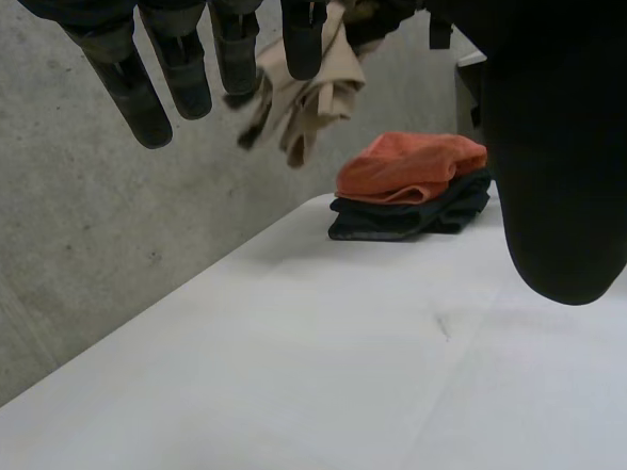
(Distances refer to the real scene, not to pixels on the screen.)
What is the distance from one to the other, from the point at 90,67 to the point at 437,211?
57.4 cm

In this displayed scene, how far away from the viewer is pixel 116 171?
68.3 cm

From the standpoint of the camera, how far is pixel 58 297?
0.622 metres

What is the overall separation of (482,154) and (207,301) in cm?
48.8

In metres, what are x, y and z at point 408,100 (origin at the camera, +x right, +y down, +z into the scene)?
(0.315, -0.444, 1.377)

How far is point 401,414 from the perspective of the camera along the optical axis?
34.1 centimetres

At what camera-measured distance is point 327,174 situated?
3.537 ft

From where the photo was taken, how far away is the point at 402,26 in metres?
1.336

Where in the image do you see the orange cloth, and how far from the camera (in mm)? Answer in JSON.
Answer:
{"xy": [407, 168], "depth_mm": 616}

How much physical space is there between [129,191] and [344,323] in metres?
0.440

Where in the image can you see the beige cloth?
(307, 95)

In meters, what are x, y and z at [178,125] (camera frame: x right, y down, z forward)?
(-0.244, -0.199, 0.757)

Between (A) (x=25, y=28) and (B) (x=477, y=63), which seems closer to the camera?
(A) (x=25, y=28)

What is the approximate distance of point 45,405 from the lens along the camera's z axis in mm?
532

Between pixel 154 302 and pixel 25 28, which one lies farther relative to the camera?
pixel 154 302

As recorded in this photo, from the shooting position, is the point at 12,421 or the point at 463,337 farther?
the point at 12,421

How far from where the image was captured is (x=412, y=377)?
0.376 meters

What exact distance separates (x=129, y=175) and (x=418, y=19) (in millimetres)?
1162

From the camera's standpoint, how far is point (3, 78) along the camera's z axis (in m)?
0.568
